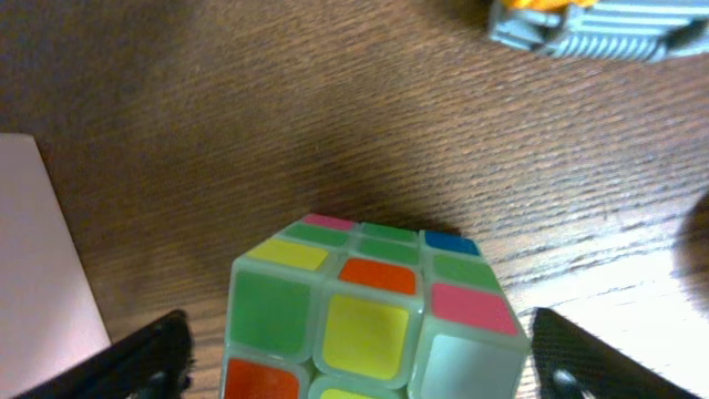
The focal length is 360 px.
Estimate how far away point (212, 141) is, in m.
0.124
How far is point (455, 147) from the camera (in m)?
0.115
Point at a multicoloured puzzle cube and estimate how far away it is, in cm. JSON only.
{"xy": [370, 315], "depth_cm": 6.6}
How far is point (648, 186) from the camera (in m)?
0.110
